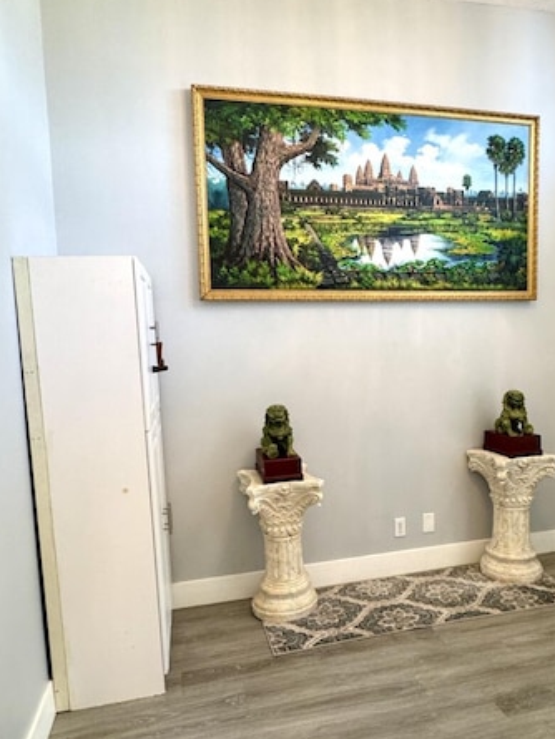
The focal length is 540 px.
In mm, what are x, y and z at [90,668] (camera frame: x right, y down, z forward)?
(-704, 1164, 2143)

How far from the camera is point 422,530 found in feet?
10.1

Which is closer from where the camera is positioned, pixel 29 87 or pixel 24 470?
pixel 24 470

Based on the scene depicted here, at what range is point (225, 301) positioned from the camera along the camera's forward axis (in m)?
2.84

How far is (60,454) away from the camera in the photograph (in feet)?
6.92

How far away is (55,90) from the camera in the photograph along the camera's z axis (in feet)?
8.80

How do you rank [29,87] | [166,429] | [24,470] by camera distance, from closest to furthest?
[24,470]
[29,87]
[166,429]

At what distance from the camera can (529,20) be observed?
9.90 ft

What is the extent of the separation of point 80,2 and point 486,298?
97.2 inches

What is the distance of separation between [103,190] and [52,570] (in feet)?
5.66

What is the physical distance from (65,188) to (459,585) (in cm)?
285

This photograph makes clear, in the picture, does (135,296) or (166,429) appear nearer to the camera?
(135,296)

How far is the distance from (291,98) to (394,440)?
74.1 inches

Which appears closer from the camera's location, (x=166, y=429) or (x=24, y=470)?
(x=24, y=470)

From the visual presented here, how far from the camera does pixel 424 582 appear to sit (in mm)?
2939

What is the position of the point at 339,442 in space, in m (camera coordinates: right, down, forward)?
(0.37, 0.42, 3.00)

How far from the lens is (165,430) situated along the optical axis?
283 centimetres

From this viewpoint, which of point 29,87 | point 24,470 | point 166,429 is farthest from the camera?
point 166,429

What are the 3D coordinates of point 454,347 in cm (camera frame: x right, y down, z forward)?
(104, -12, 307)

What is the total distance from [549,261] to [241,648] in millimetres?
2719

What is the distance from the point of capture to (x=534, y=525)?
3242 millimetres

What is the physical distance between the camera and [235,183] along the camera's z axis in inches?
110

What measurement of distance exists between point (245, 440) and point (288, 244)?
3.44 feet
